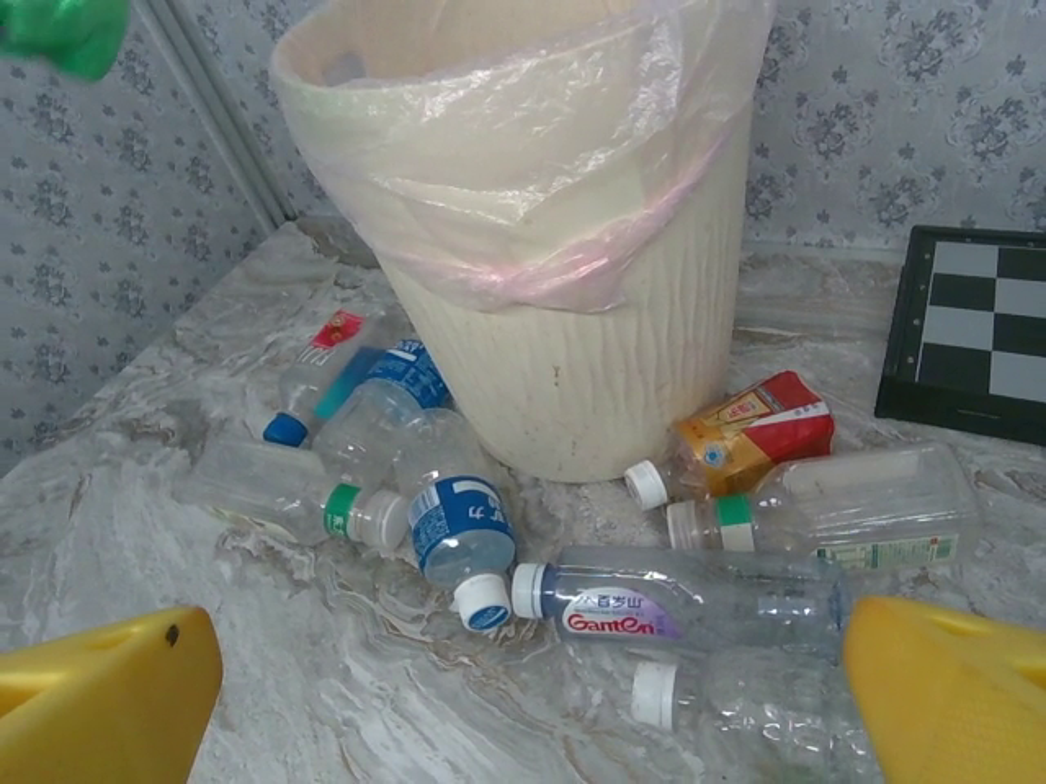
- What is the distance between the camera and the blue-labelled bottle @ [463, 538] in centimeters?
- Roughly 38.6 cm.
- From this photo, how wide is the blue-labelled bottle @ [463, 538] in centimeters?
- Approximately 6.0 cm.
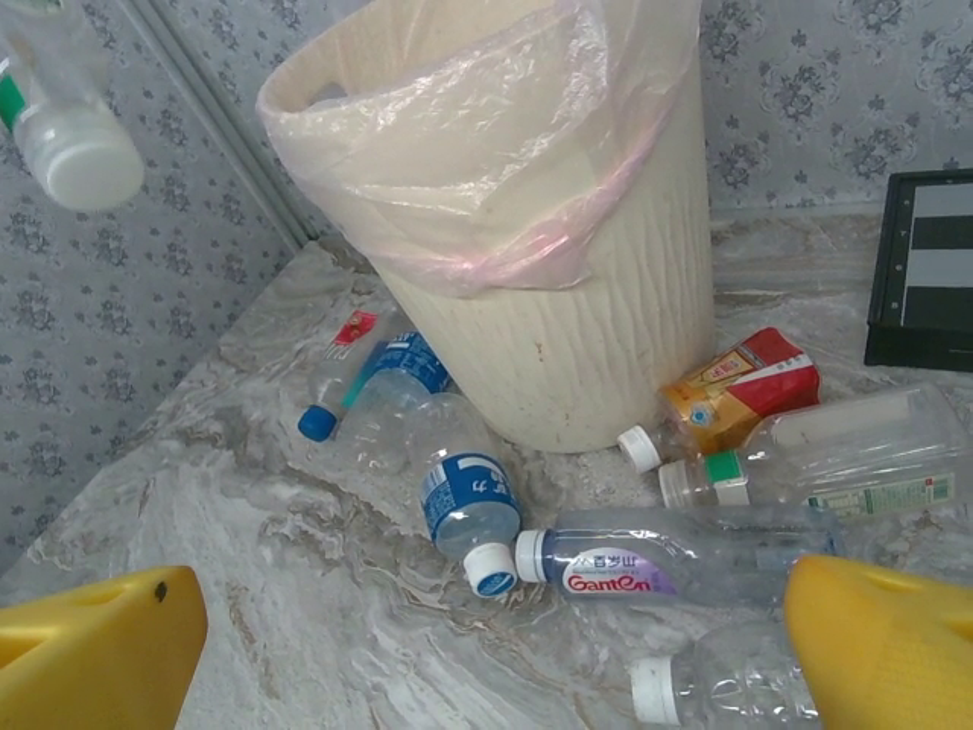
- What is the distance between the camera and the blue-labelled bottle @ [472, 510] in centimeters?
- Roughly 38.7 cm.
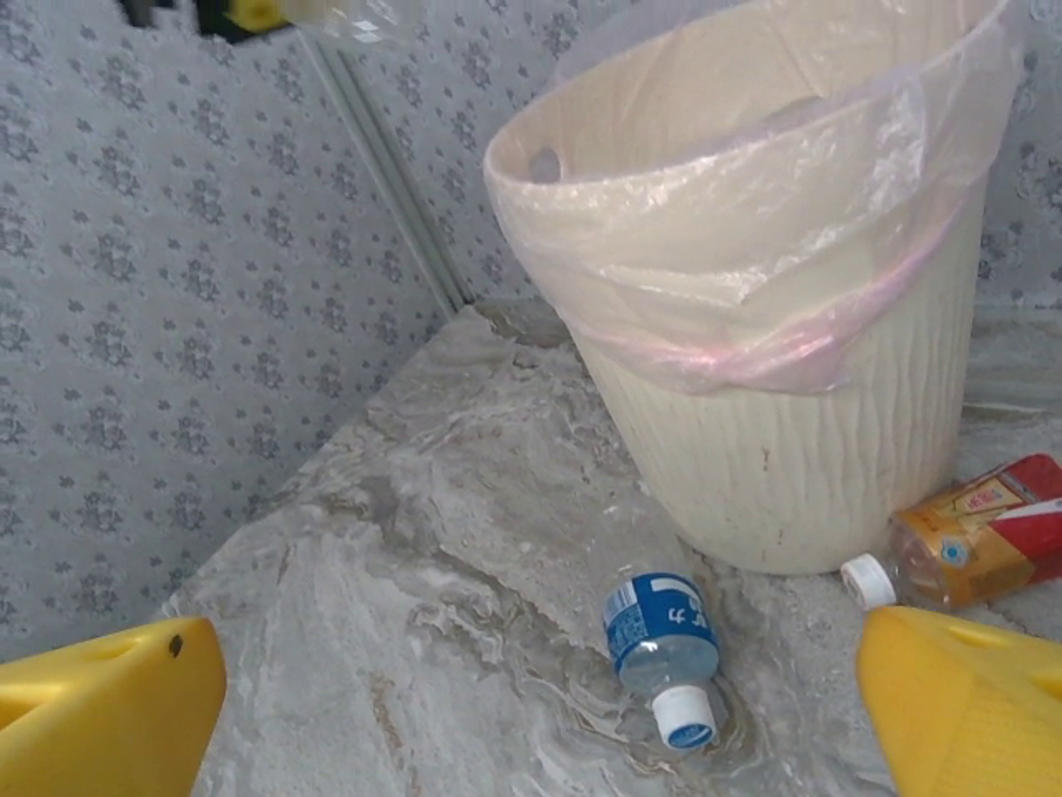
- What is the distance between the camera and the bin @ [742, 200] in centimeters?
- Roughly 24.8 cm.
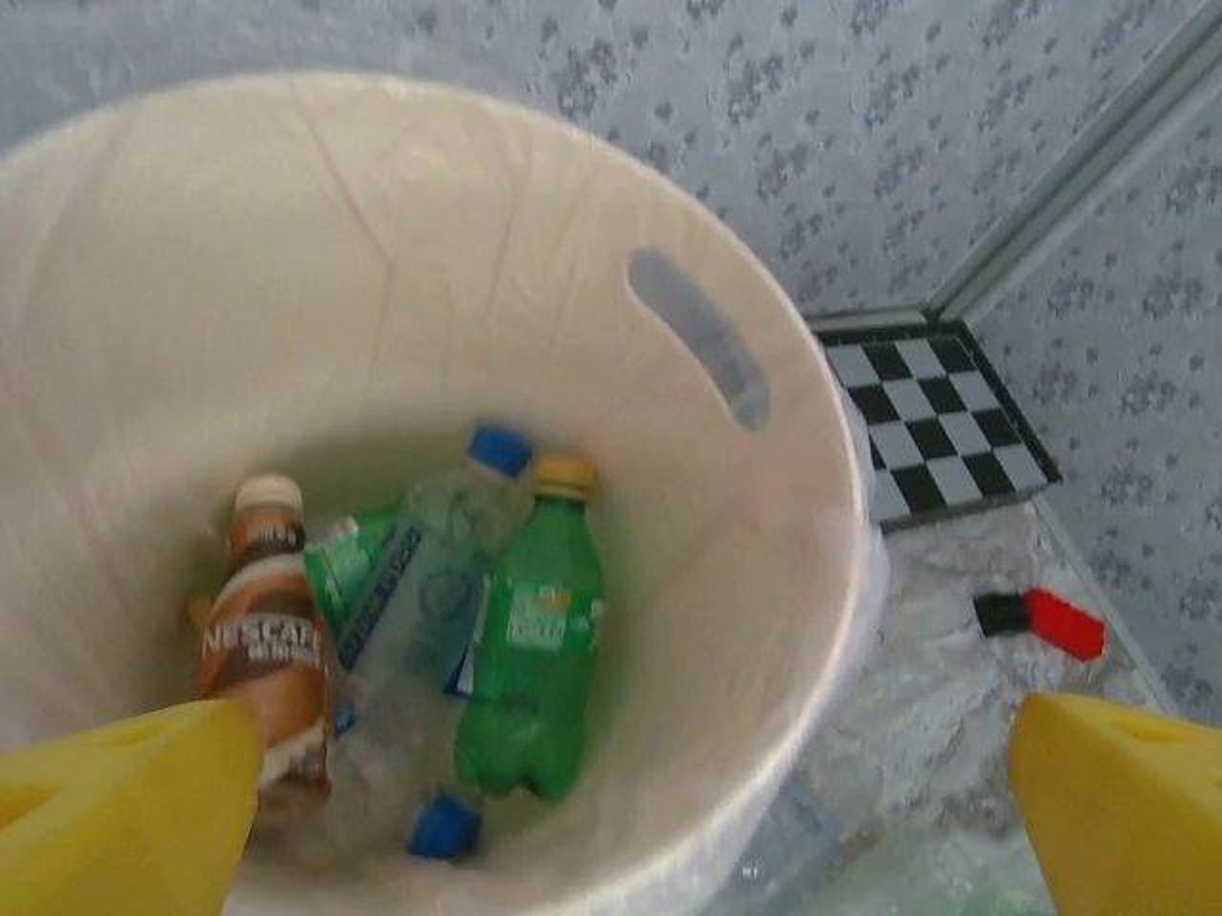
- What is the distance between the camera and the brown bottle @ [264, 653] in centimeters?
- Roughly 32.5 cm.
